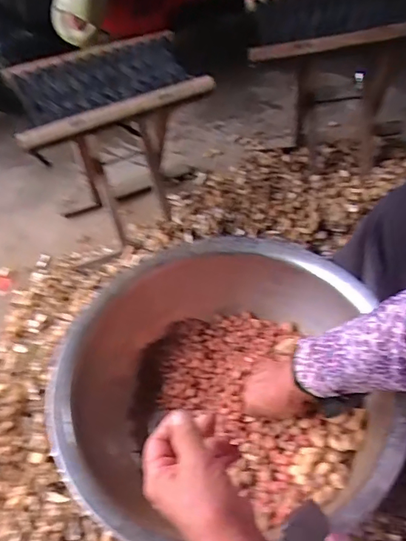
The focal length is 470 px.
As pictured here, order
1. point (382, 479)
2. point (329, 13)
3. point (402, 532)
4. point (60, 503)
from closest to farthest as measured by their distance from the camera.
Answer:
point (382, 479) → point (402, 532) → point (60, 503) → point (329, 13)

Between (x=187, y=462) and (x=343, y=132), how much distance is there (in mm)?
836

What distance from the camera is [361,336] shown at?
0.460 m

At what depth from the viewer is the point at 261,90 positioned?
115.8 centimetres

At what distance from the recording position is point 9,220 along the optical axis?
3.516 feet

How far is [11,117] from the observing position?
3.890ft

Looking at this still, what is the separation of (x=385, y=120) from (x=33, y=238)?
2.608 ft

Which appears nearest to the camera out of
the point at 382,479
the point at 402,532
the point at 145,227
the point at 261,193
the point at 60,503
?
the point at 382,479

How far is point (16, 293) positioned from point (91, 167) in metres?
0.312

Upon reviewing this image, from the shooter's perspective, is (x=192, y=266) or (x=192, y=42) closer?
(x=192, y=266)

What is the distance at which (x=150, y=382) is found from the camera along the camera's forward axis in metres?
0.768

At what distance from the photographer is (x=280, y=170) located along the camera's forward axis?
102.9 cm

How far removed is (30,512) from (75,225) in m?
0.598

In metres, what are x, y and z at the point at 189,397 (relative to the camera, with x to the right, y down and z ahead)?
(-0.021, 0.201, 0.736)

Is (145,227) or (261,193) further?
(145,227)

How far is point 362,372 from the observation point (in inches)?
18.87

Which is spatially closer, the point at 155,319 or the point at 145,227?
the point at 155,319

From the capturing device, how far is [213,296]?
79.2 cm

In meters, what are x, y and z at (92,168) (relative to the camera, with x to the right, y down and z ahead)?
(-0.202, -0.185, 0.879)

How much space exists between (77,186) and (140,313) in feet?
1.483

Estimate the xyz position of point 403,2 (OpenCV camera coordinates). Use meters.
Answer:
(0.330, -0.441, 0.814)

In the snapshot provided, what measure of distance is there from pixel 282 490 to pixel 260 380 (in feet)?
0.481

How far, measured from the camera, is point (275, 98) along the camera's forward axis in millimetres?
1150
